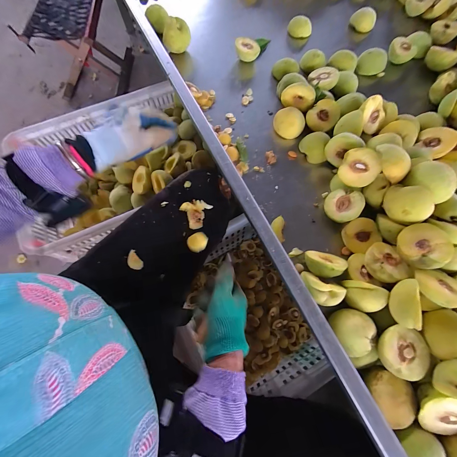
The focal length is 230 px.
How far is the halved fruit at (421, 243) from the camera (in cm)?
29.7
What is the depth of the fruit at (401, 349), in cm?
28.6
